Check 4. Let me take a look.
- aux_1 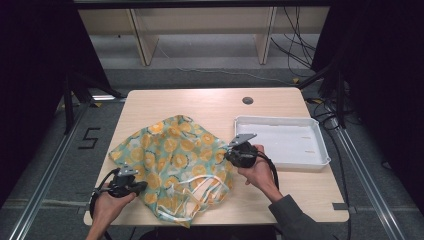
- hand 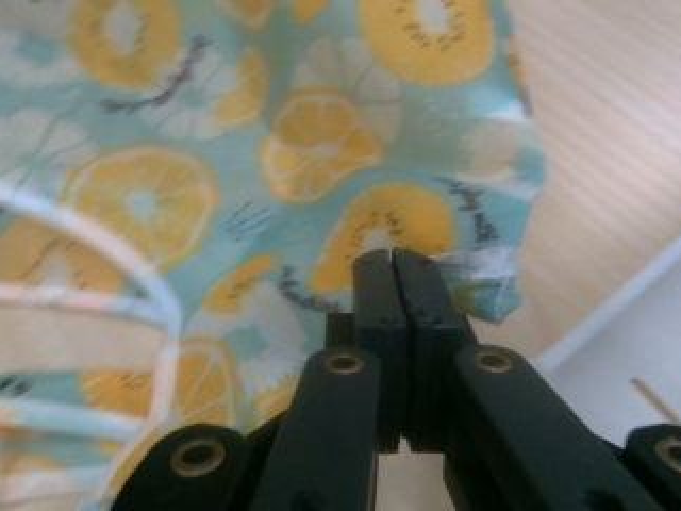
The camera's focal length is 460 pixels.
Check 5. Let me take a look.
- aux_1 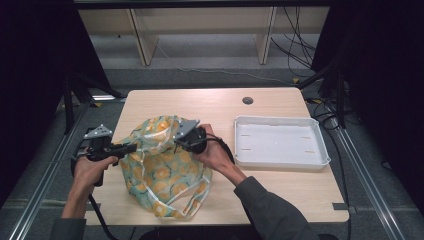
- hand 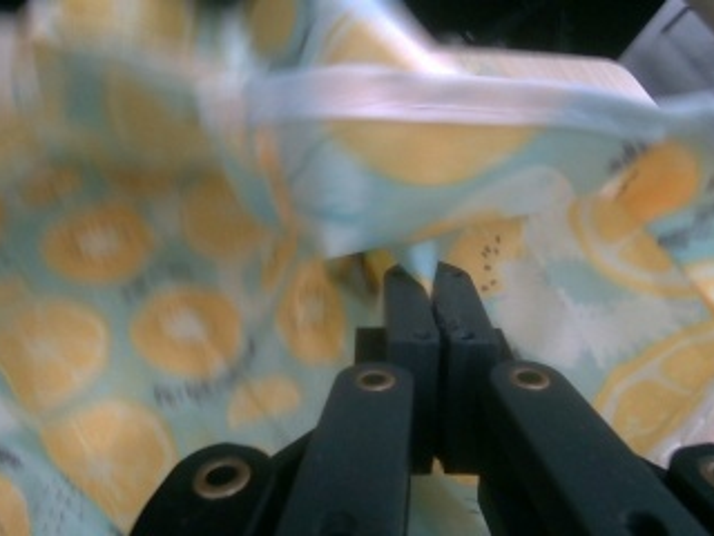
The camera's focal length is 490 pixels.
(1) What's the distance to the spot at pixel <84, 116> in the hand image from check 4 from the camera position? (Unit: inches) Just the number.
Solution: 7.2
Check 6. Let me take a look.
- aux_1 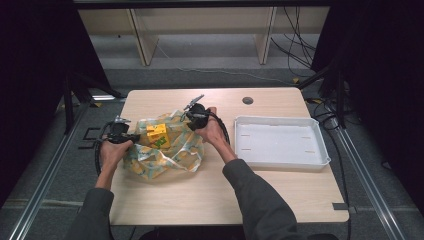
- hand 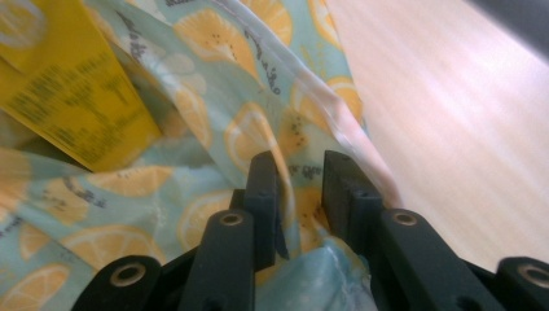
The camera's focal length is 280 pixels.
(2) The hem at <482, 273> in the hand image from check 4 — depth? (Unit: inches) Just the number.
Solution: 4.9
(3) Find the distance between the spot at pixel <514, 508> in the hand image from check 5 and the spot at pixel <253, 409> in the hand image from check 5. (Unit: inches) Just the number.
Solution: 6.1
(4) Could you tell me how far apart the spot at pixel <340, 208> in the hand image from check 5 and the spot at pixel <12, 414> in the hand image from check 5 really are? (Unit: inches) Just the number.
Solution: 5.9
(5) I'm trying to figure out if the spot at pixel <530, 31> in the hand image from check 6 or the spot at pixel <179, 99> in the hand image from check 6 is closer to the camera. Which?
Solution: spot at pixel <179, 99> in the hand image from check 6
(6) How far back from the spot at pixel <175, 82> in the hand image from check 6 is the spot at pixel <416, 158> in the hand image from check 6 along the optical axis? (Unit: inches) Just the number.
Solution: 2.5
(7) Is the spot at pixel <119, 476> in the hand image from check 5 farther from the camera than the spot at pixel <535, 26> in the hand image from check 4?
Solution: no
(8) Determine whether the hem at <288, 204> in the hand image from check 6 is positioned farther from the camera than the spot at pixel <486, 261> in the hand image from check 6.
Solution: no
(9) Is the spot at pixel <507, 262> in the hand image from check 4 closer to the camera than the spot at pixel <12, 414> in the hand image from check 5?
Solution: yes
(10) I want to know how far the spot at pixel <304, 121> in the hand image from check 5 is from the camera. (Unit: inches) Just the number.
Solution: 4.7
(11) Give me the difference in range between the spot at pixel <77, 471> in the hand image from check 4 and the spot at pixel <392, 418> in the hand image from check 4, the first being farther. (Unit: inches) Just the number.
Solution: 1.9
